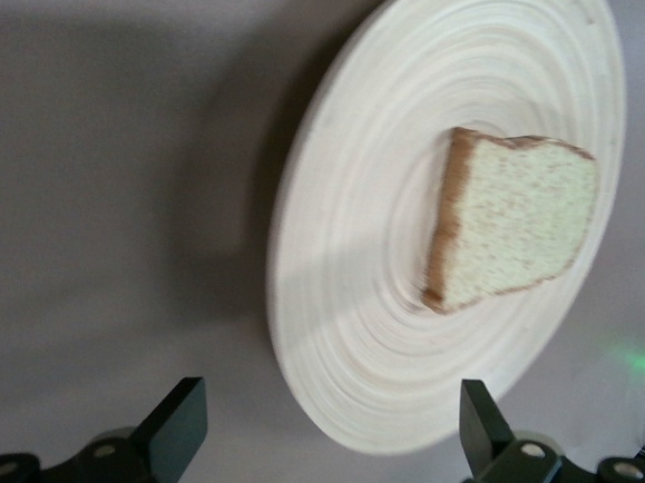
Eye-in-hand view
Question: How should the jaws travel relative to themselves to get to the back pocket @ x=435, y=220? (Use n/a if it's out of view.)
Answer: n/a

Question: Check whether the camera can see a plate.
Answer: Yes.

Question: At which pixel can you see the bread, and how far away, in cm? (Use n/a if it's out of view.)
Answer: x=518, y=220, 29.5 cm

